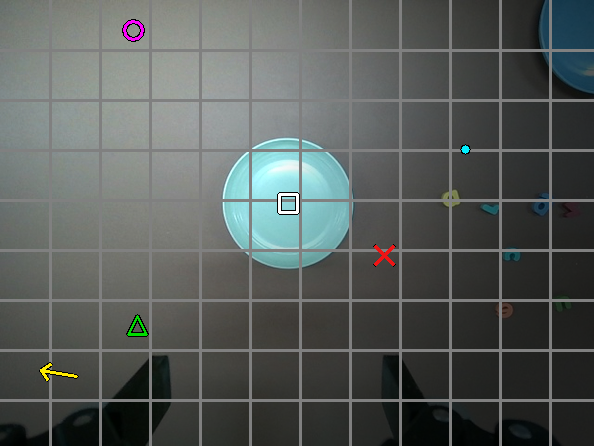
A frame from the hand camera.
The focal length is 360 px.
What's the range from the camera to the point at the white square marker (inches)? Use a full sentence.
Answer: The camera is separated from the point at the white square marker by 22.0 inches.
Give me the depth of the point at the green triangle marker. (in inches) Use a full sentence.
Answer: Looking through the camera, the point at the green triangle marker is about 23.6 inches away.
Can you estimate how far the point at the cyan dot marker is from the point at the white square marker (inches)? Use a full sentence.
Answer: The Euclidean distance from the point at the white square marker to the point at the cyan dot marker measures 11.3 inches.
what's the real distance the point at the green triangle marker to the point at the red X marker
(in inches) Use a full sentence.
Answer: The point at the green triangle marker and the point at the red X marker are 16.8 inches apart.
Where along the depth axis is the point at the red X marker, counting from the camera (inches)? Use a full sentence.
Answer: The point at the red X marker sits 22.7 inches from the camera.
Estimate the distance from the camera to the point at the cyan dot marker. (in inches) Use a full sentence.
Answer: The depth of the point at the cyan dot marker is 21.8 inches.
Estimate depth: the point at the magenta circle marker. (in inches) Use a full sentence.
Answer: The camera sees the point at the magenta circle marker at a depth of 21.0 inches.
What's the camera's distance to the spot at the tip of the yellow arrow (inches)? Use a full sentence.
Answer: The spot at the tip of the yellow arrow sits 24.1 inches from the camera.
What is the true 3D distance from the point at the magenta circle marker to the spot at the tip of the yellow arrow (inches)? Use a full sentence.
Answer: Between the point at the magenta circle marker and the spot at the tip of the yellow arrow, the distance is 22.8 inches.
